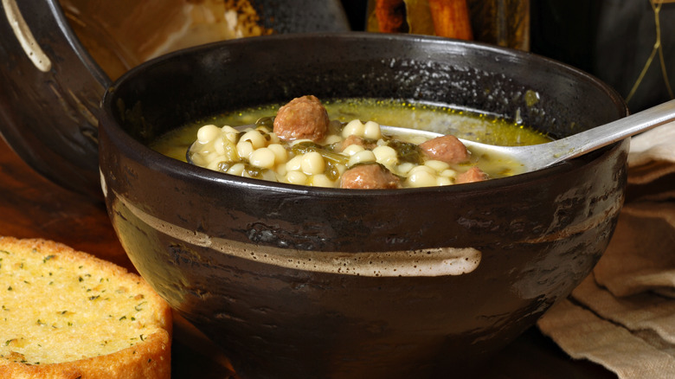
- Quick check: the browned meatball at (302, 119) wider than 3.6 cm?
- no
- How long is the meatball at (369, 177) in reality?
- roughly 1.6 cm
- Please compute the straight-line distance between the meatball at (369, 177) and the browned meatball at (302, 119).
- roughly 5.3 cm
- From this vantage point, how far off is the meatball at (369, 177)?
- roughly 30.7 cm
